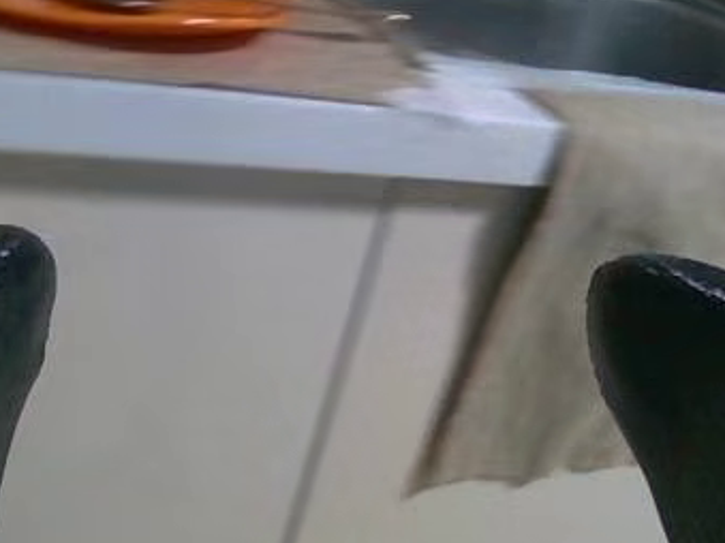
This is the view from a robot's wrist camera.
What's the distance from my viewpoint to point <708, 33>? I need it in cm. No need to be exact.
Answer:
About 92 cm.
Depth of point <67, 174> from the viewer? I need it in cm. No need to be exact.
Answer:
Roughly 38 cm from the viewpoint.
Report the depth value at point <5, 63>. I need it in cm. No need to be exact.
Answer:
Close to 34 cm.
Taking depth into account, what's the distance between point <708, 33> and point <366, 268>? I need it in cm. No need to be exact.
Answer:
approx 62 cm
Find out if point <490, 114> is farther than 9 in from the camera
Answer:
Yes
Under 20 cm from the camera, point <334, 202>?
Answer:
No
